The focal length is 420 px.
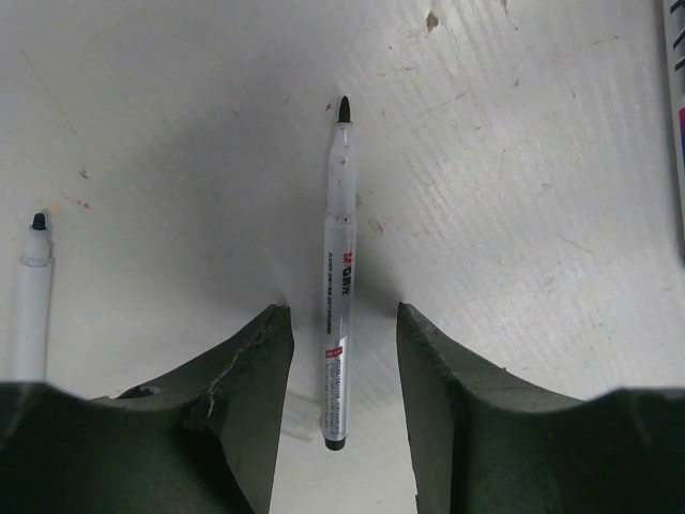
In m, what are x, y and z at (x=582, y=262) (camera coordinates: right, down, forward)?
(0.083, 0.001, 0.144)

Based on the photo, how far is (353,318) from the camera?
15.3 centimetres

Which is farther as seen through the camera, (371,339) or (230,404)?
(371,339)

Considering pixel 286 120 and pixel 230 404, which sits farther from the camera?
pixel 286 120

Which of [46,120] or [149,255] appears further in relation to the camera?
[149,255]

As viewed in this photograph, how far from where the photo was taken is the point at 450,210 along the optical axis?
0.13 m

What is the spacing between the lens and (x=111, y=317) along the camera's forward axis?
150 millimetres

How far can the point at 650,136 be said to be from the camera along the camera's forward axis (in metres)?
0.12

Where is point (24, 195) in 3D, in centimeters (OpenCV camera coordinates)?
(-9.9, -2.0, 12.9)

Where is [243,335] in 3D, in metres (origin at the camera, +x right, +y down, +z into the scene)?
(-0.026, 0.019, 0.108)

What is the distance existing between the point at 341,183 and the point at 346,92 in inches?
1.00

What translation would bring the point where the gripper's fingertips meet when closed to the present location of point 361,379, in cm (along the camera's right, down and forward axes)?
(0.7, 2.9, 1.7)

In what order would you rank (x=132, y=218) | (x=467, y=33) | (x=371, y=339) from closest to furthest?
1. (x=467, y=33)
2. (x=132, y=218)
3. (x=371, y=339)

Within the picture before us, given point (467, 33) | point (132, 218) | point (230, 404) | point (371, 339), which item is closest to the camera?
point (230, 404)

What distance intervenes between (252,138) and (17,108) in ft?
0.22

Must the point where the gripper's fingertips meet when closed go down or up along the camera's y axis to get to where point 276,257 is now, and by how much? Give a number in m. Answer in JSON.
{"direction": "up", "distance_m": 0.019}

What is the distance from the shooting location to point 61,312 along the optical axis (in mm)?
149

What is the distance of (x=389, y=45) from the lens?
0.11 m

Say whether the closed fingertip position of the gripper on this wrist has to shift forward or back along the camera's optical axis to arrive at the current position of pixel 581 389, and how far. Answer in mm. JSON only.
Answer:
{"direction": "forward", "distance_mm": 22}

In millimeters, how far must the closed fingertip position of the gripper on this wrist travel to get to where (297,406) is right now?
50

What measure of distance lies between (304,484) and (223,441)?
5.90 inches

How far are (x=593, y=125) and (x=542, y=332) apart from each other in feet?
0.25

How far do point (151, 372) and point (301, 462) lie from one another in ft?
0.25

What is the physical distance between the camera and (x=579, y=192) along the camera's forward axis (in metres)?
0.13

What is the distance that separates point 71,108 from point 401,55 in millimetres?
94

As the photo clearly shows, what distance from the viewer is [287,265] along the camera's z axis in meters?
0.14

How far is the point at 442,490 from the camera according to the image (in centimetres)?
7.6
